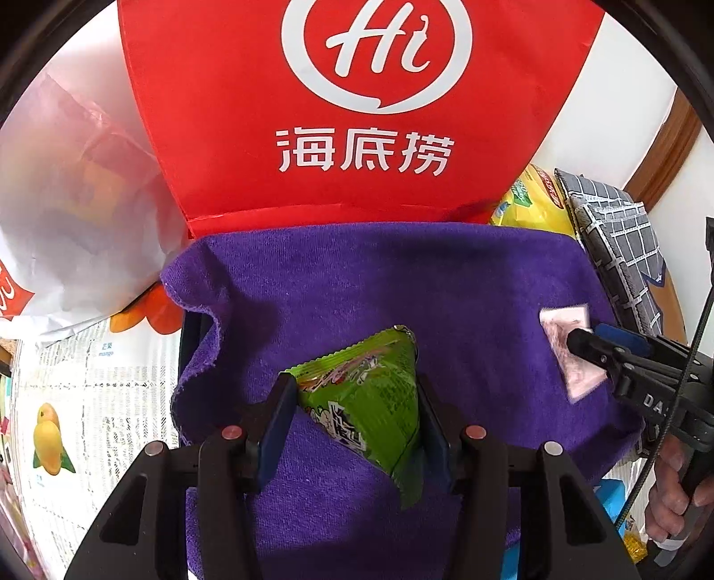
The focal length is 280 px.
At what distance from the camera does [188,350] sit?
123 millimetres

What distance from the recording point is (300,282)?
0.18m

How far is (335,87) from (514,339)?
7.69 inches

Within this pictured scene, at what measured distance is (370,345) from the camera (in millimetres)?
124

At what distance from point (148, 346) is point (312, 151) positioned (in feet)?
0.54

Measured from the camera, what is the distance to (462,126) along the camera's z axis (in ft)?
0.37

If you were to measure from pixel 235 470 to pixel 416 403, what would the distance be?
65 millimetres

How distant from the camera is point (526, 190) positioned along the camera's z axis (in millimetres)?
206

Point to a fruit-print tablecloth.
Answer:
[89, 402]

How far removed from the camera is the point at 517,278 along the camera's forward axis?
0.660 feet

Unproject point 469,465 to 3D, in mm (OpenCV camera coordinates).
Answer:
(34, 45, 65)

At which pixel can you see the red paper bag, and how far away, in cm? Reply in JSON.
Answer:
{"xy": [357, 112], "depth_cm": 10.6}

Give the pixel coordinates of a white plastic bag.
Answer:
(67, 201)

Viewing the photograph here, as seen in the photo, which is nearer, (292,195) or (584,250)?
(292,195)

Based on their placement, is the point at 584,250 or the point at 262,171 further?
the point at 584,250

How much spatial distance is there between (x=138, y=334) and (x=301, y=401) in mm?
143

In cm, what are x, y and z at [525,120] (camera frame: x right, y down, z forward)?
(9.9, -10.8, 10.5)

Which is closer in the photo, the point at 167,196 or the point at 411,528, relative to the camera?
the point at 411,528

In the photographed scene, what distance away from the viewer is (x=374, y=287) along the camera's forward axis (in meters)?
0.18

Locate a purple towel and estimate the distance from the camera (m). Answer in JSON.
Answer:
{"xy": [357, 277], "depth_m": 0.184}

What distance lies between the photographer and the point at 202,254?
148 millimetres

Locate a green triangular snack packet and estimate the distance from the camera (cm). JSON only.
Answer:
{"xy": [371, 402], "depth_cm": 9.1}
